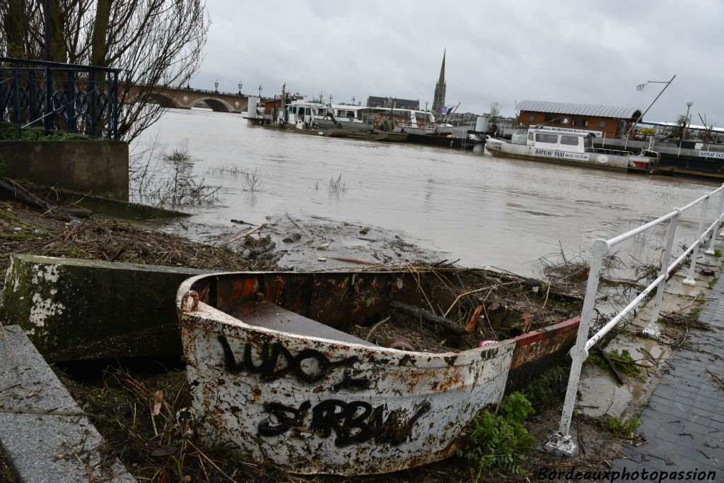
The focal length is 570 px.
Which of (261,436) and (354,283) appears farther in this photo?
(354,283)

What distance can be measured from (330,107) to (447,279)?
194 feet

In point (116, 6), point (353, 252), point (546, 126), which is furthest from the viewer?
point (546, 126)

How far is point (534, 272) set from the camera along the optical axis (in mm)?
8742

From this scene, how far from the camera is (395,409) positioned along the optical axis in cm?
277

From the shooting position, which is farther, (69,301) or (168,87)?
(168,87)

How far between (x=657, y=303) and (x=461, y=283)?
5.71 ft

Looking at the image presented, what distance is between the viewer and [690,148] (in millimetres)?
40344

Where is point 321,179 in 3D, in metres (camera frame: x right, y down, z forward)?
(-1.36, -2.10, 19.27)

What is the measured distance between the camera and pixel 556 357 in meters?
4.11

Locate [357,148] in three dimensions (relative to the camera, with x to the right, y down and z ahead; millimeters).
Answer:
(-323, -6537, 40406)

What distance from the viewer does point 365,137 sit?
53188 mm

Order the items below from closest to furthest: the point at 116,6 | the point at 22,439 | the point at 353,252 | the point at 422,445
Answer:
the point at 22,439 < the point at 422,445 < the point at 353,252 < the point at 116,6

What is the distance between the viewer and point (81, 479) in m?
2.30

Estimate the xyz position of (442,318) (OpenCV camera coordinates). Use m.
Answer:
(0.62, 0.60, 4.46)

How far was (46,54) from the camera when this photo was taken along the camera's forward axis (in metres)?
9.12

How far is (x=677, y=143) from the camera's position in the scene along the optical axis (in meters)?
40.9

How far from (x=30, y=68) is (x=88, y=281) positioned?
7818 millimetres

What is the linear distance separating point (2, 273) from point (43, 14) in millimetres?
8323

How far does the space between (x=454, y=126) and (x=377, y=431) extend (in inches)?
2257

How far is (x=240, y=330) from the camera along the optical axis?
2549 mm

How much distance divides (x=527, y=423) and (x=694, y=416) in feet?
3.70
